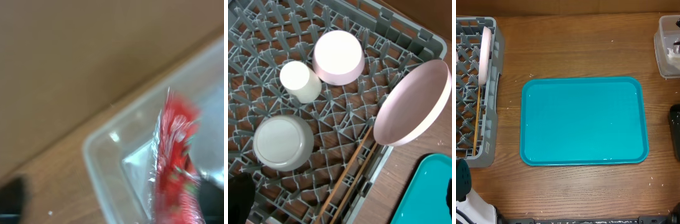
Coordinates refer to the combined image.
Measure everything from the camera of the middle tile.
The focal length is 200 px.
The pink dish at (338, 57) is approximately 10.5 cm in width.
